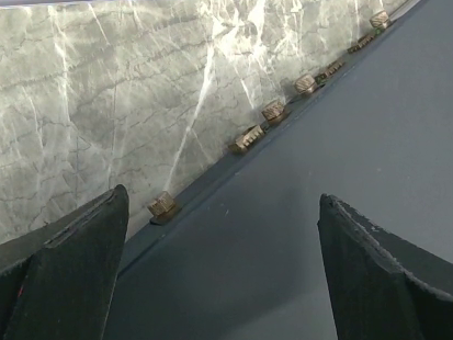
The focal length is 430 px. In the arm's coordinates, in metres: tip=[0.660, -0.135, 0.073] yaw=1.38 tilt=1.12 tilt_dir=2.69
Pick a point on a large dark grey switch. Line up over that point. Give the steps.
Large dark grey switch: pixel (440, 132)
Spot straight below the gripper: (212, 202)
Gap right in the picture ≈ 0.122 m
Gap up in the picture ≈ 0.040 m
Picture right, in the arm's axes = (cos(yaw), sin(yaw)) = (cos(1.38), sin(1.38)) = (0.190, 0.982)
Picture up, in the arm's axes = (-sin(yaw), cos(yaw)) = (-0.982, 0.190)
Move = gap right × picture right + gap up × picture up = 0.122 × (0.190, 0.982) + 0.040 × (-0.982, 0.190) = (-0.016, 0.127) m
Target = tip + move = (0.660, -0.135) + (-0.016, 0.127) = (0.644, -0.008) m
Length of the move = √((-0.016)² + 0.127²) = 0.128 m
Lined up before the move (within 0.02 m)? 0.128 ≥ 0.02, so no
